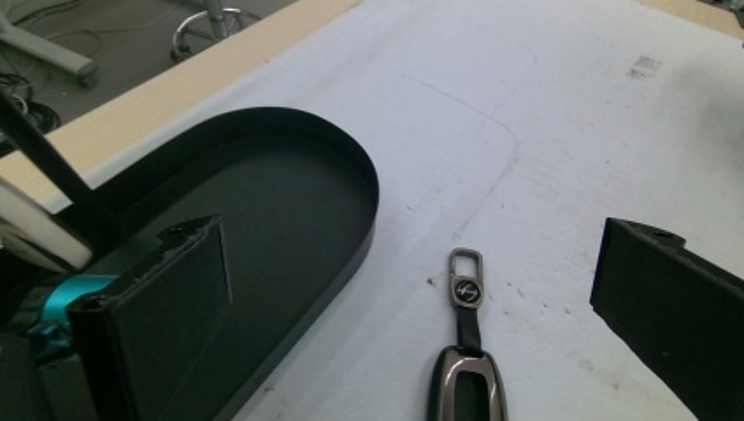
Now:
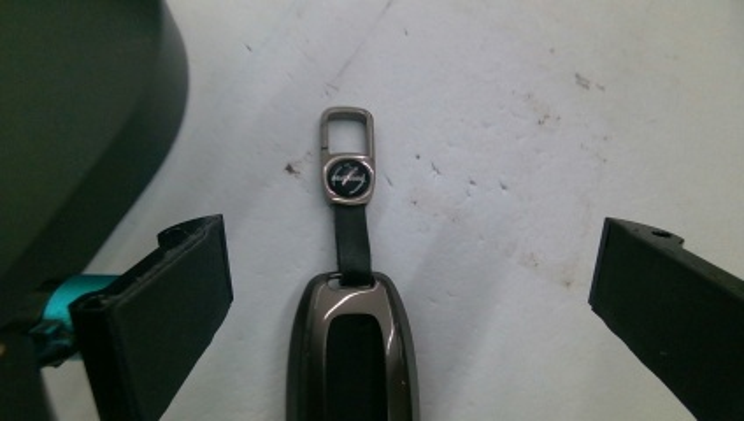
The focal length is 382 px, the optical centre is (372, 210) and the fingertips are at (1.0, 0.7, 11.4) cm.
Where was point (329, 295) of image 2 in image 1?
[455, 357]
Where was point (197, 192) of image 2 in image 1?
[376, 287]
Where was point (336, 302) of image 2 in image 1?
[459, 360]
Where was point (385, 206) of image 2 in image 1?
[487, 312]
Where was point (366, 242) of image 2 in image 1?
[478, 331]
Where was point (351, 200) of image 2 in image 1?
[468, 305]
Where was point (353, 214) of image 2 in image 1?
[469, 313]
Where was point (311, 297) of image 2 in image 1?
[444, 359]
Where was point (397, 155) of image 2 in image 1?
[496, 281]
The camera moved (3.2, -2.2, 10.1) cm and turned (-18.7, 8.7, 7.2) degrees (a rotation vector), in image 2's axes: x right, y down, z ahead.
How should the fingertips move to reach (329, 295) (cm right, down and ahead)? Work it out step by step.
Match in image 1: (455, 357)
Lens distortion: small
Without the rotation = (455, 357) rotated by (18.7, -8.7, -7.2) degrees = (401, 217)
Disparity in y = 217 - 295 = -78 px
Pixels from centre = 217 - 210 = 7 px
Depth = (focal length * move down - pixels from centre * move ahead) / disparity = (382 * (-2.2) - 7 * 10.1) / (-78) = (-840.4 - 70.7) / (-78) = -911.1 / (-78) = 11.7 cm
Right of the camera = (x - centre x) * depth / focal length = (329 - 372) * 11.7 / 382 = -1.3 cm
Down from the camera = (y - centre y) * depth / focal length = (295 - 210) * 11.7 / 382 = 2.6 cm
From the fingertips = (right, down, depth) - fingertips = (-1.3, 2.6, 11.7) - (1.0, 0.7, 11.4) = (-2.3, 1.9, 0.3) cm
Between the fingers? no
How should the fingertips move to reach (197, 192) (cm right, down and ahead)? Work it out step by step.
Match in image 1: (376, 287)
Lens distortion: small
Without the rotation = (376, 287) rotated by (18.7, -8.7, -7.2) degrees = (319, 164)
Disparity in x = 319 - 197 = 122 px
Pixels from centre = 319 - 372 = -53 px
Depth = (focal length * move right - pixels from centre * move ahead) / disparity = (382 * 3.2 - (-53) * 10.1) / 122 = (1222.4 - (-535.3)) / 122 = 1757.7 / 122 = 14.4 cm
Right of the camera = (x - centre x) * depth / focal length = (197 - 372) * 14.4 / 382 = -6.6 cm
Down from the camera = (y - centre y) * depth / focal length = (192 - 210) * 14.4 / 382 = -0.7 cm
From the fingertips = (right, down, depth) - fingertips = (-6.6, -0.7, 14.4) - (1.0, 0.7, 11.4) = (-7.6, -1.4, 3.0) cm
Between the fingers? no
